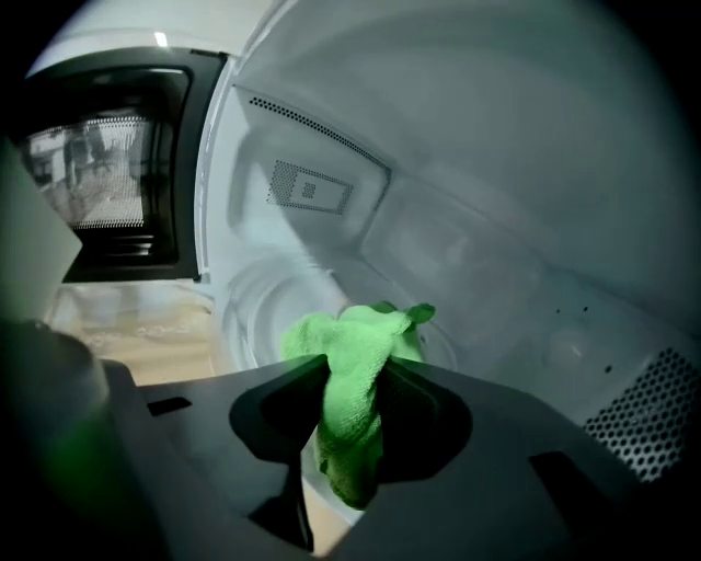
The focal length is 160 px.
Question: Point to the green cloth, then give the depth in meters. Write 'N/A' for anything that's not in the picture.
Answer: x=357, y=384, 0.061 m

Question: In the actual world, the surface at x=278, y=216 is how far from the surface at x=420, y=295?
Answer: Close to 0.262 m.

Question: Which object, the surface at x=274, y=239 or the surface at x=219, y=351, has more distance to the camera?
Answer: Probably the surface at x=274, y=239.

